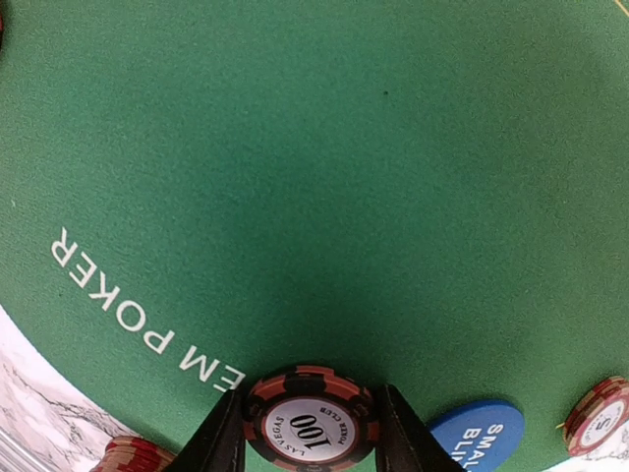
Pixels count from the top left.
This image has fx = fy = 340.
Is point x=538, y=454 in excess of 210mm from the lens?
Nope.
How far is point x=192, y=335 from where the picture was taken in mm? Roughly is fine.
88mm.
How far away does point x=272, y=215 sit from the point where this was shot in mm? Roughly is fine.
80mm.
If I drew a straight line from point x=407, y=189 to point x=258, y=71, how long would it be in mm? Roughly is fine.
44mm.
